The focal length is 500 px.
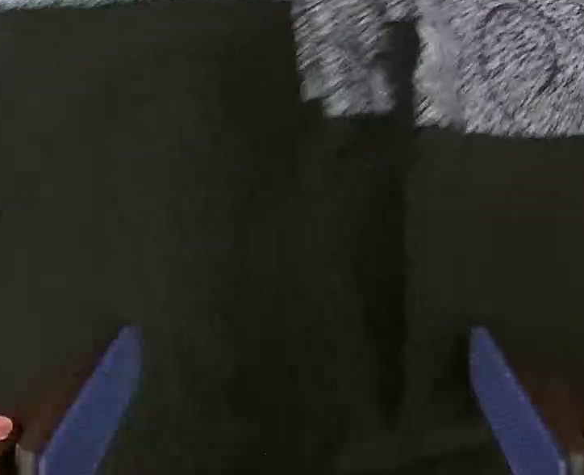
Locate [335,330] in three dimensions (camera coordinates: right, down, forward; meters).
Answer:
(0.012, 0.026, 0.138)

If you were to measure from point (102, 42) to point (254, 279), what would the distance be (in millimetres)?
99

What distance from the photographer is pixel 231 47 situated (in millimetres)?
155

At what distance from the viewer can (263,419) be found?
136 millimetres

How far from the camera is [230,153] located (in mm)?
149

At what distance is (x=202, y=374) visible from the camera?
13.8cm

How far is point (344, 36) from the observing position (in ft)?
0.505

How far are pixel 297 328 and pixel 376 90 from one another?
7.7 centimetres

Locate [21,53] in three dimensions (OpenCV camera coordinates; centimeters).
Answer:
(-10.3, -6.7, 15.8)

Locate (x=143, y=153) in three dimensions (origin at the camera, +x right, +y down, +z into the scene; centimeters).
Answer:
(-4.6, -2.6, 14.9)

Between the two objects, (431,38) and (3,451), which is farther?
(431,38)

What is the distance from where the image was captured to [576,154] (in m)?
0.147

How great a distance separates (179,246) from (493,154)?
101 millimetres

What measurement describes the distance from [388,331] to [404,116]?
66mm

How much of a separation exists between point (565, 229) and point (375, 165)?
6.6 centimetres

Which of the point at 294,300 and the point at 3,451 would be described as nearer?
the point at 3,451

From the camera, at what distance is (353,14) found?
155 mm

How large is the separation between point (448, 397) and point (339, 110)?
0.092m

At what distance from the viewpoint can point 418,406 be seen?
0.438 feet

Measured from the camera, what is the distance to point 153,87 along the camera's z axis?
0.153 meters
